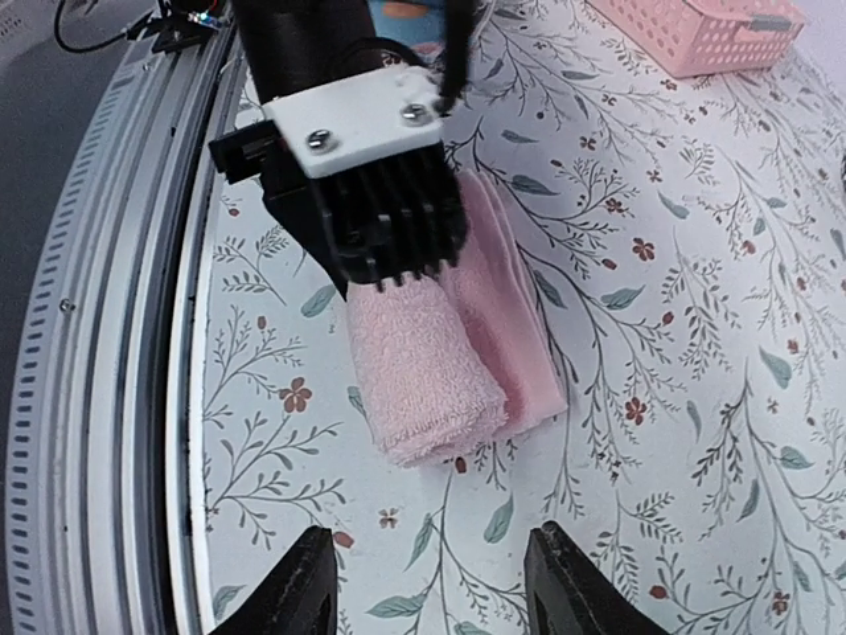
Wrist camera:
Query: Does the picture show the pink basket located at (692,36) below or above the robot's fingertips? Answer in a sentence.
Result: The pink basket located at (692,36) appears above the robot's fingertips in the picture.
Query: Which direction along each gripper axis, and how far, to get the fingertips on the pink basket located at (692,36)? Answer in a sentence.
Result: To land the fingertips on the pink basket located at (692,36), translate the gripper 22.6 cm right, 17.9 cm up and 29.4 cm forward.
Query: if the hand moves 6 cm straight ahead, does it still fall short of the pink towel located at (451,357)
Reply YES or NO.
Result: YES
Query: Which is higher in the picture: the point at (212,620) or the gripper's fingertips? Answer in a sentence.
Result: In the picture, the gripper's fingertips appear higher than the point at (212,620).
